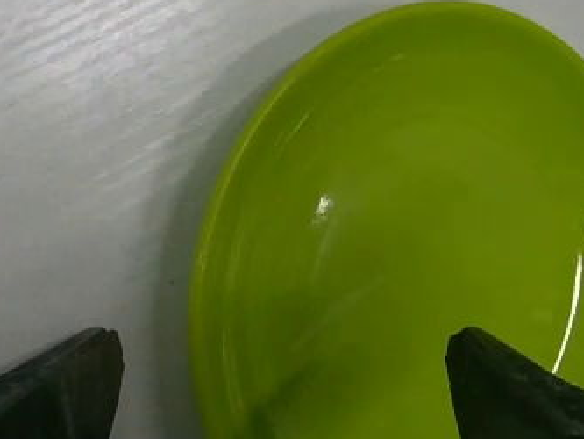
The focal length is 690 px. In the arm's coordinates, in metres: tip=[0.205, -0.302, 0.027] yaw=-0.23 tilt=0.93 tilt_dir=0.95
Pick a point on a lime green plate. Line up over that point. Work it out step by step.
Lime green plate: at (432, 276)
Spot straight below the gripper: (259, 337)
Error right in the picture ≈ 0.051 m
Error up in the picture ≈ 0.012 m
Picture right, in the arm's axes = (cos(yaw), sin(yaw)) = (cos(-0.23), sin(-0.23)) = (0.974, -0.228)
Picture up, in the arm's axes = (-sin(yaw), cos(yaw)) = (0.228, 0.974)
Move = error right * picture right + error up * picture up = 0.051 * (0.974, -0.228) + 0.012 * (0.228, 0.974) = (0.052, 0.000) m
New position = tip + move = (0.205, -0.302) + (0.052, 0.000) = (0.257, -0.302) m
Length of the move = sqrt(0.052^2 + 0.000^2) = 0.052 m
Lined up before moving (within 0.02 m)? 0.052 >= 0.02, so no
